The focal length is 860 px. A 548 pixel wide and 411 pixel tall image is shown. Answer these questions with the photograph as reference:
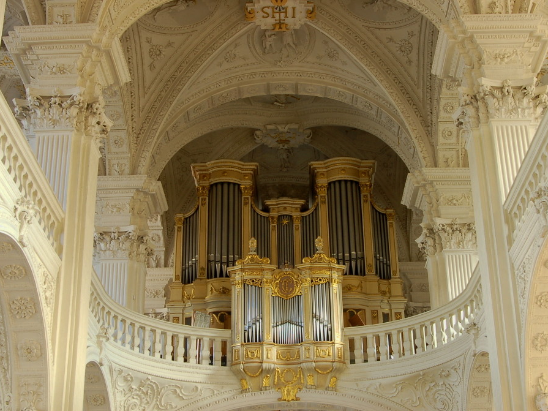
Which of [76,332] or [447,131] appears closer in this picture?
[76,332]

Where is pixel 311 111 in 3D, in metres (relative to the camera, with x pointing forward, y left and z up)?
(20.88, -0.91, 2.29)

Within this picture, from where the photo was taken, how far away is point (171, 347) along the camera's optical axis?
14959mm

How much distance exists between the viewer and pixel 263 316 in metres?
15.6

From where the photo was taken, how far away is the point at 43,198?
10.8 metres

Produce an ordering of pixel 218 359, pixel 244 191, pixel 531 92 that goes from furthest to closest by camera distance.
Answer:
1. pixel 244 191
2. pixel 218 359
3. pixel 531 92

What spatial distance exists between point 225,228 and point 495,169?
335 inches

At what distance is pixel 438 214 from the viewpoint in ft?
55.4

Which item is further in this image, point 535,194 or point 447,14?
point 447,14

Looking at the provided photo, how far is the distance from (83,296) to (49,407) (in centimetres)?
166

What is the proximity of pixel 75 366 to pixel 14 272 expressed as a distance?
1.76 metres

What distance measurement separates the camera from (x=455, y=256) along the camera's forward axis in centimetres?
1660

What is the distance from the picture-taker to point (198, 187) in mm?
19904

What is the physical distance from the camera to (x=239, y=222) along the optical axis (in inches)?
772

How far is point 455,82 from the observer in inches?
545

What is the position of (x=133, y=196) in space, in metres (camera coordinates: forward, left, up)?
(17.32, 2.83, 0.18)

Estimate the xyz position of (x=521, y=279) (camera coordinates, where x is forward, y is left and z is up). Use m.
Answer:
(10.88, -3.14, -0.94)

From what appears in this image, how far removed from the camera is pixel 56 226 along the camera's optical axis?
11608 millimetres

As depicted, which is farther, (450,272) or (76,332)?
(450,272)

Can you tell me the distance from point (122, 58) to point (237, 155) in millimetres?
8648

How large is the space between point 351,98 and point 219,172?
3.60 metres

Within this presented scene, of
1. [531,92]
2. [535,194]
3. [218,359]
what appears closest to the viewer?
[535,194]

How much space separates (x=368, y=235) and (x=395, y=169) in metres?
3.63
